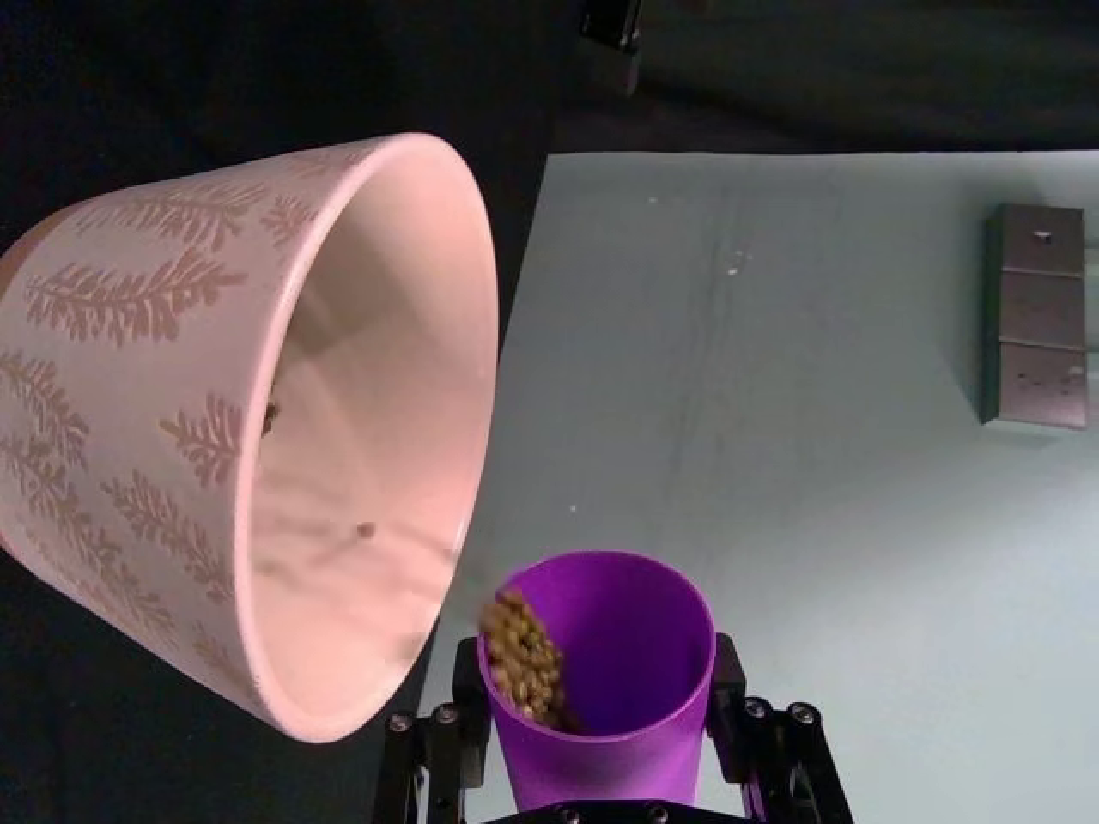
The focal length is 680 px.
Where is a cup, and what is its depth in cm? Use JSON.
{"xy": [249, 351], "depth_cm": 9.7}
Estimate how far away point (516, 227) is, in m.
0.488
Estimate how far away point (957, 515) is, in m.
0.714
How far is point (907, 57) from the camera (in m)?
0.740
